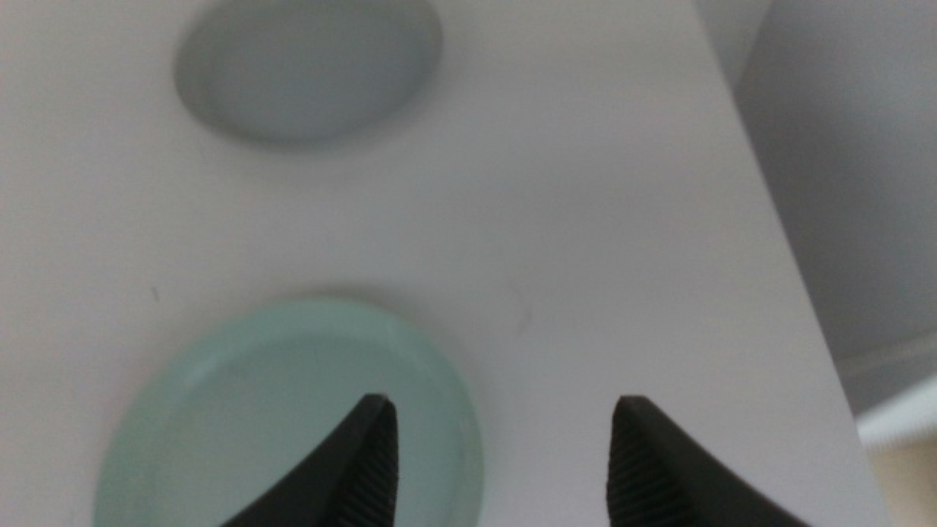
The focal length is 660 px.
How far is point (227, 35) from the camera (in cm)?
46.9
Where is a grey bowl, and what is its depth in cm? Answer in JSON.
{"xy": [306, 66], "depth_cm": 45.5}
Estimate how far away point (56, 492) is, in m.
0.335
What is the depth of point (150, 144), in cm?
42.9
